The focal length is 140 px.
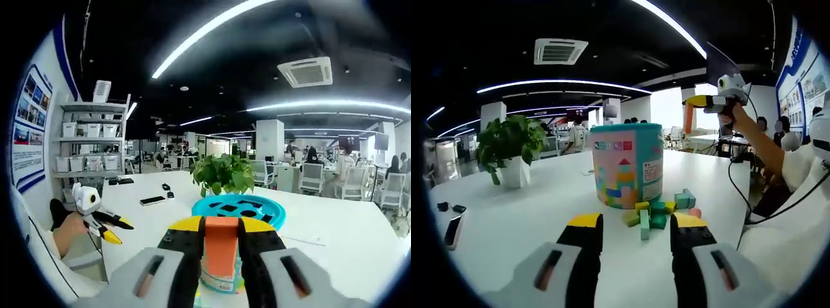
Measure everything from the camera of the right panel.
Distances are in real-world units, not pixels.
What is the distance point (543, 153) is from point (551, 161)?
6.358 feet

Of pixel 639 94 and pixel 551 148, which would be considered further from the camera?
pixel 639 94

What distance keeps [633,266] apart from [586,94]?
21.174 ft

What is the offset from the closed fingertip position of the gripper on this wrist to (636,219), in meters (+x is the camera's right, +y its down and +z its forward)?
(0.011, 0.080, 0.136)

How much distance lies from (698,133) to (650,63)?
292.4 centimetres

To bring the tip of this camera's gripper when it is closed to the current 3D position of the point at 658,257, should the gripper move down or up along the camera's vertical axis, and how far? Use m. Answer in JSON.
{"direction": "down", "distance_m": 0.113}

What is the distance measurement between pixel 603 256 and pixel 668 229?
13.6cm

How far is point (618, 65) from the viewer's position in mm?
3323

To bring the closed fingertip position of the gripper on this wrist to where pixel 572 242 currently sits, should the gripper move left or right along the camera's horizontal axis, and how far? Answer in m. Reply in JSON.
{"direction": "left", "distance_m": 0.035}

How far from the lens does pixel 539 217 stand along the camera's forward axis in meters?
0.254

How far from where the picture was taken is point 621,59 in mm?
3032

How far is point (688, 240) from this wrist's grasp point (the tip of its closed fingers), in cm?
6.8

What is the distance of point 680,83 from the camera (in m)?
4.699

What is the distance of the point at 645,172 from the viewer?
306 millimetres

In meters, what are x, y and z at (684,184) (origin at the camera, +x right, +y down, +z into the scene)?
(0.180, 0.098, 0.443)

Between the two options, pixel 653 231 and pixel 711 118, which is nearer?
pixel 653 231

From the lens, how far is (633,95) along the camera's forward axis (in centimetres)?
618.5

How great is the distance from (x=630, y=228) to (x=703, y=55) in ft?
10.722

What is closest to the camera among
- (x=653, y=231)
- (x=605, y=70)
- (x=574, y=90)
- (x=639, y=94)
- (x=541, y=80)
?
(x=653, y=231)

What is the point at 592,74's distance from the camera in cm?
367.8

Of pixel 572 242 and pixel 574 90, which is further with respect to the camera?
pixel 574 90

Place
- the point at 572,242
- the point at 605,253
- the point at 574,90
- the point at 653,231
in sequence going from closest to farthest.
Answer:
the point at 572,242
the point at 605,253
the point at 653,231
the point at 574,90

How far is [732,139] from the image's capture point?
886mm

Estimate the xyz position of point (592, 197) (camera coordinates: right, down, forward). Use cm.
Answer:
(-12.2, 12.3, 37.6)

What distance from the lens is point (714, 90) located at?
381.5 cm

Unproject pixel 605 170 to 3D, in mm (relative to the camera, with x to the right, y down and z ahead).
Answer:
(-66, 34, 313)

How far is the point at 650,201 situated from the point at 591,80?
4503 millimetres
